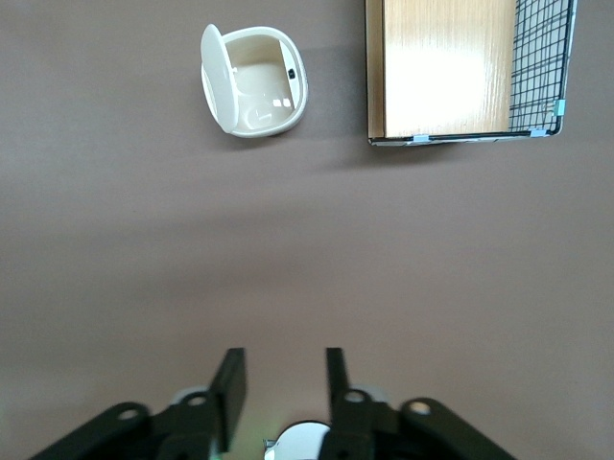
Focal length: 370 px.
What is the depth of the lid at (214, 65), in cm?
42.0
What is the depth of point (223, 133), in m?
0.62
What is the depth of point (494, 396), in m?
0.73
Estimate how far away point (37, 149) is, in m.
0.63
